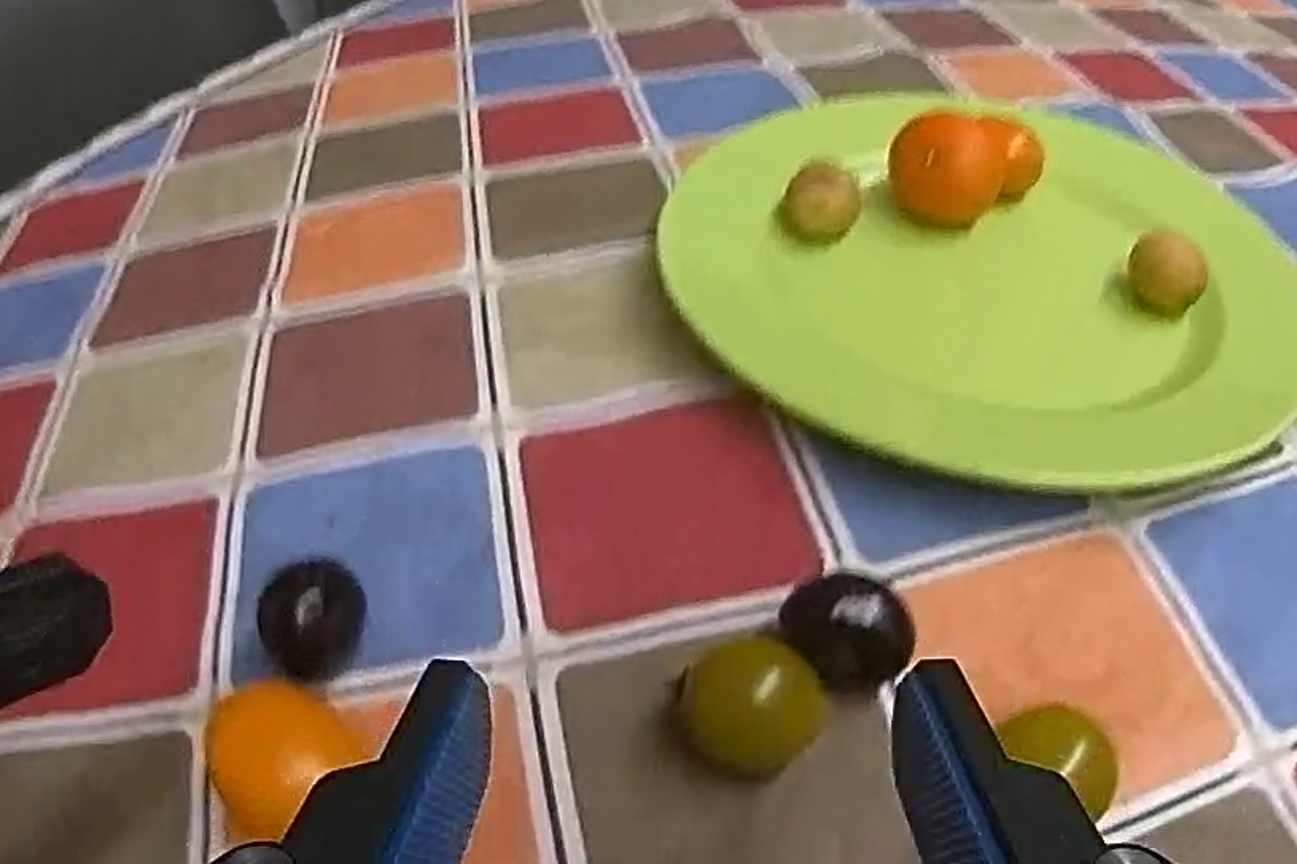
If a tape measure were stretched from the green fruit at (751, 702) to the orange at (274, 739), which way would it unroll in the image, left or right? Left
Which would survive longer if the image were gradually cropped from the right: the green fruit at (751, 702) or the orange at (274, 739)? The orange
If the green plate at (998, 350) had to be moved to sit on the centre marker, should it go left or right? Left
